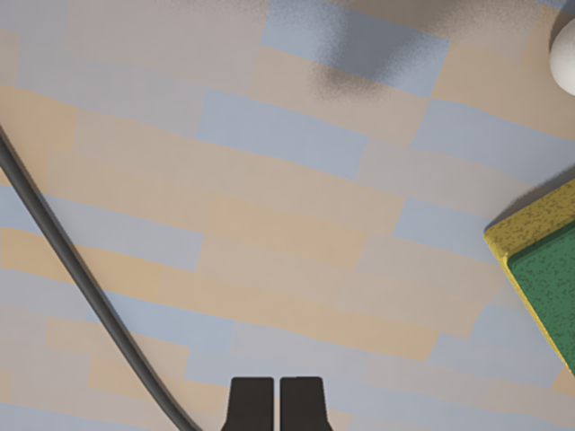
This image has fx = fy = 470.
Query: Kindly provide the distance between the spot at pixel <246, 54> and the spot at pixel <544, 102>. I need it in mm. A rough figure will do. Don't use digits.
Result: One hundred thirteen millimetres.
Query: Tell me how far into the scene the spot at pixel <246, 54> sits, measured from the camera. I need it in mm. A rough figure will do. Don't use digits.
Result: One hundred seventy millimetres.
Query: Of the two, the spot at pixel <544, 102> and the spot at pixel <97, 350>, which is closest to the camera?
Result: The spot at pixel <544, 102>.
Query: How much distance separates the camera from the spot at pixel <377, 396>? I need it in mm. A rough figure will do. Don't use digits.
Result: Two hundred thirty-seven millimetres.
Query: Quick sanity check: the spot at pixel <286, 93> more than 300 millimetres out from the camera?
Result: No.
Query: The spot at pixel <351, 349> or the spot at pixel <64, 92>, farther from camera?
Result: The spot at pixel <351, 349>.
Query: What's the 3D distance the spot at pixel <64, 92> to the spot at pixel <351, 349>? I need it in mm. A rough figure will do. Don't use digits.
Result: One hundred sixty-five millimetres.
